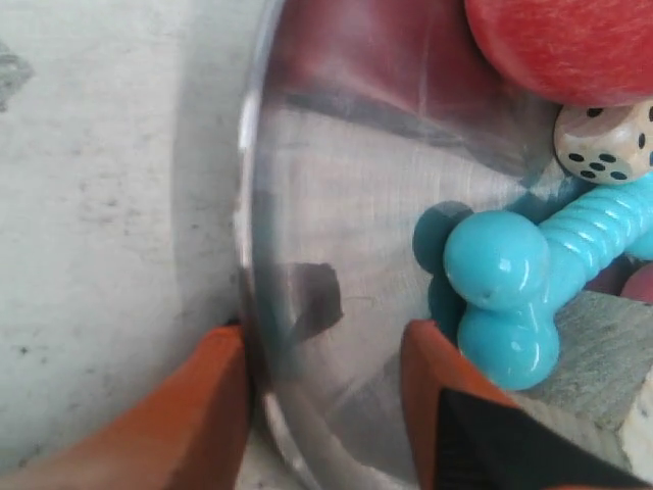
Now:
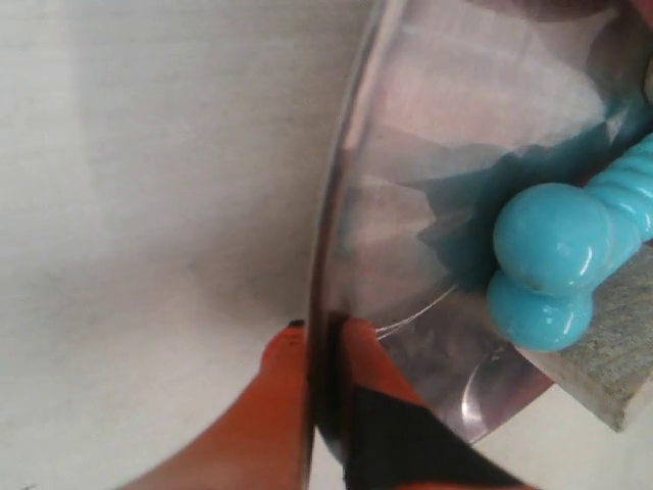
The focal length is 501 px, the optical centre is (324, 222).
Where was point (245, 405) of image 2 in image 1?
on the gripper
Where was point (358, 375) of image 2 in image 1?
on the gripper
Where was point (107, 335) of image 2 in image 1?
out of view
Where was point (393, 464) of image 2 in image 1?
on the gripper
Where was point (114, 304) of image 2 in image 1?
out of view
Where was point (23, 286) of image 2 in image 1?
out of view
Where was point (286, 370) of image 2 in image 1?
on the gripper
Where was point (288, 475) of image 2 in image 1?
on the gripper
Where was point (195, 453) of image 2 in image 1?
on the gripper
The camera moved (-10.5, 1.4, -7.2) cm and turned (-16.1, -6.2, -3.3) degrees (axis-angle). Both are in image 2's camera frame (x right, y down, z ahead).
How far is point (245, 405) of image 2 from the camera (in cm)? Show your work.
Match in image 1: it moves with the camera, so can't triangulate
Depth by eye ≈ 7.9 cm
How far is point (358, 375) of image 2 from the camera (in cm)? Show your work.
Match in image 1: it moves with the camera, so can't triangulate
Depth by eye ≈ 8.8 cm
